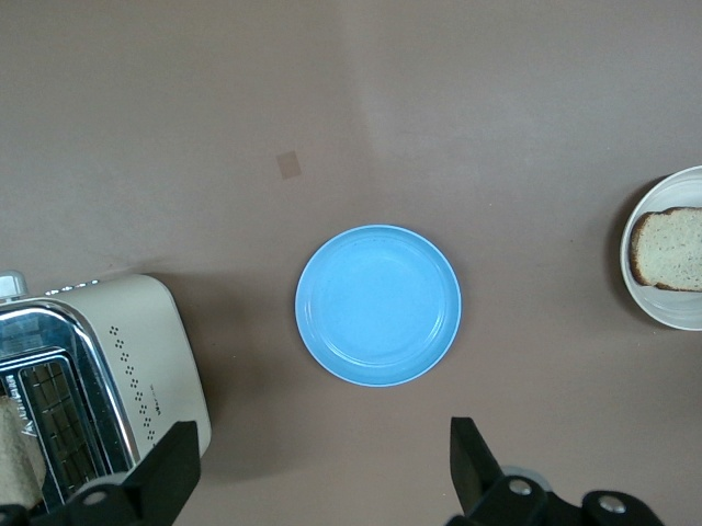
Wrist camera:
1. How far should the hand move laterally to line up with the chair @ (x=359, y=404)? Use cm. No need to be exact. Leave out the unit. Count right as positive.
chair not visible
